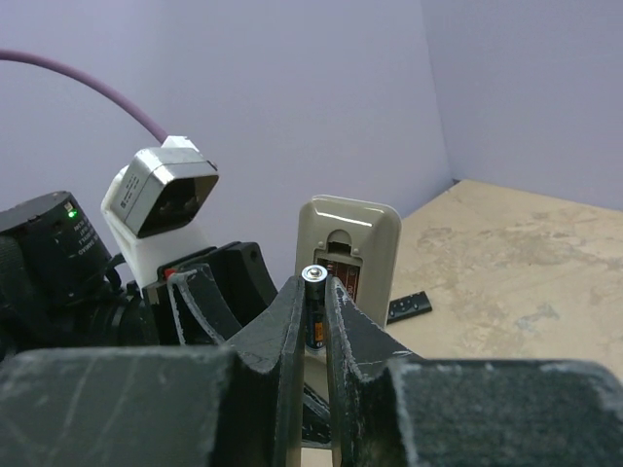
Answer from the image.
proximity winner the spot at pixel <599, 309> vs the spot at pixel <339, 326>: spot at pixel <339, 326>
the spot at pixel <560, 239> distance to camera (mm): 589
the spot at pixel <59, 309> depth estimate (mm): 225
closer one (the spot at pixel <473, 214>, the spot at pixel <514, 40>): spot at pixel <514, 40>
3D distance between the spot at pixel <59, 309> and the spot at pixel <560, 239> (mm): 643
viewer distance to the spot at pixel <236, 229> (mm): 667
